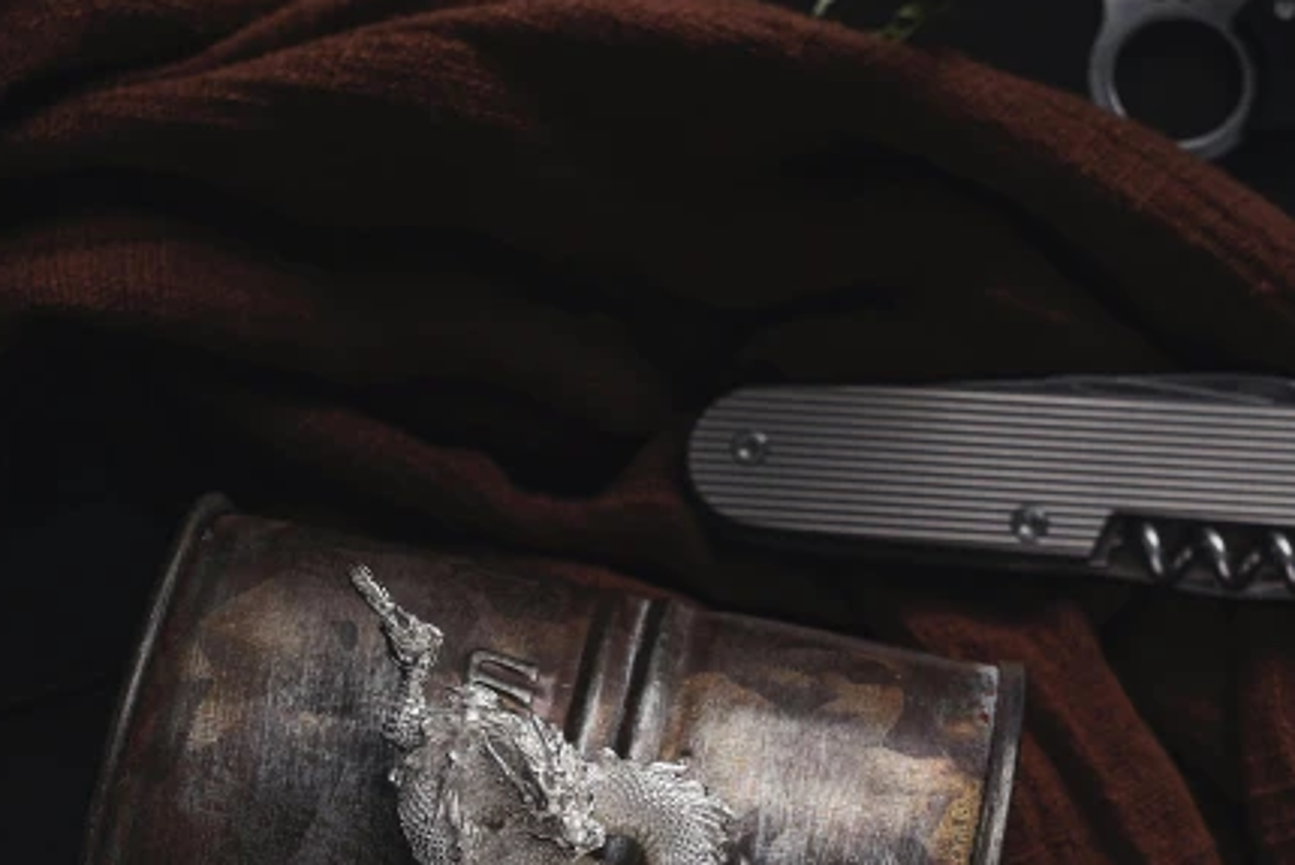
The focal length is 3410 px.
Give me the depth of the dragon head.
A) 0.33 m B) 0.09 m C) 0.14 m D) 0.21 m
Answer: A) 0.33 m
